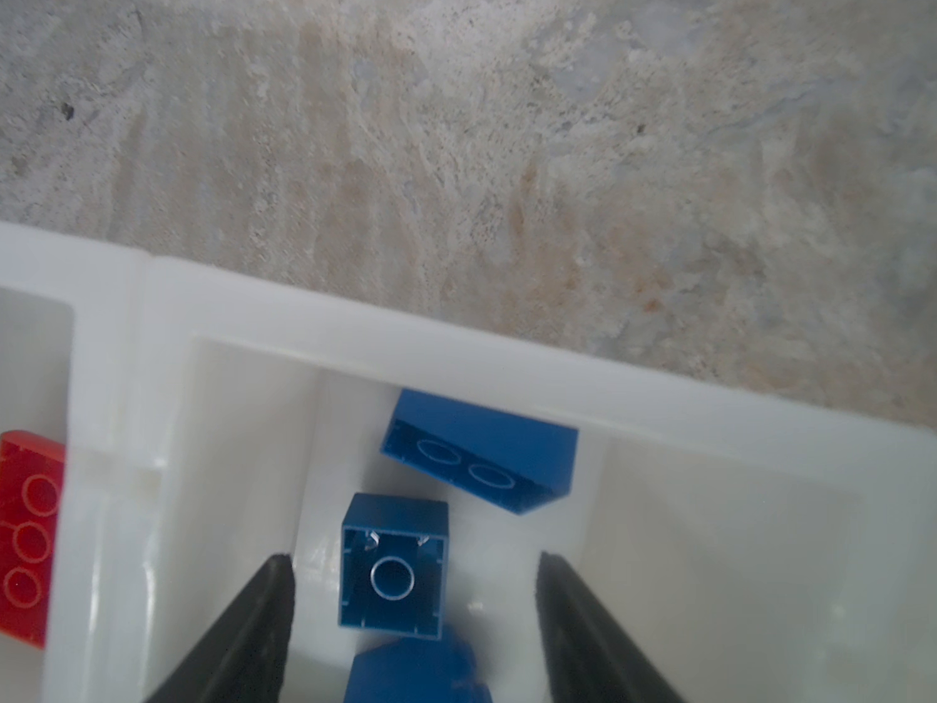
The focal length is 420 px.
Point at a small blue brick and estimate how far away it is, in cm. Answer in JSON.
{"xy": [415, 676], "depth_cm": 13.6}
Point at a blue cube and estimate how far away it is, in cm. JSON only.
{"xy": [394, 530], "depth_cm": 12.5}
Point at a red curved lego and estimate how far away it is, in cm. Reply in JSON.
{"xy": [10, 590], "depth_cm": 14.2}
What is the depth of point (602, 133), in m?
0.130
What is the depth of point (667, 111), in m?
0.128
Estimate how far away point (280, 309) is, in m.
0.064
